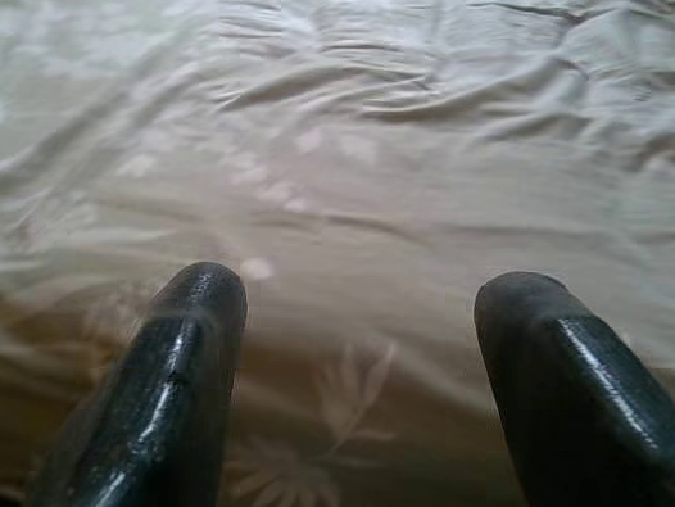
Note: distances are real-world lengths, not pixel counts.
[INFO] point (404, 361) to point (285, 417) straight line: 0.08m
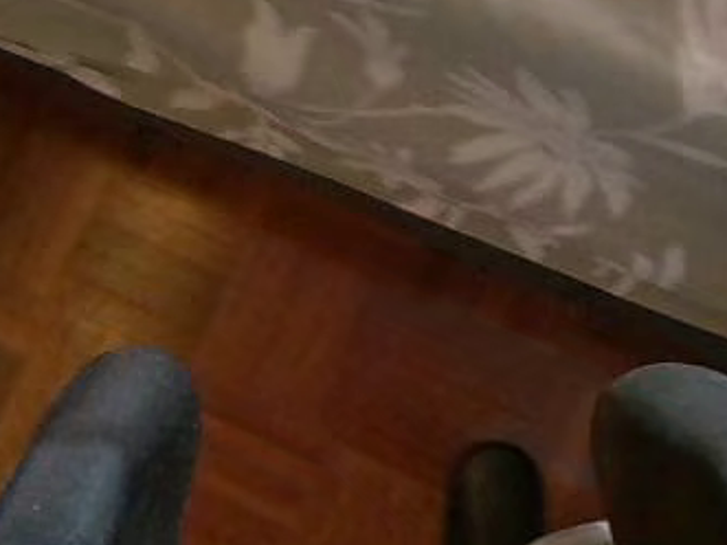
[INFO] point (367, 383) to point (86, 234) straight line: 0.26m
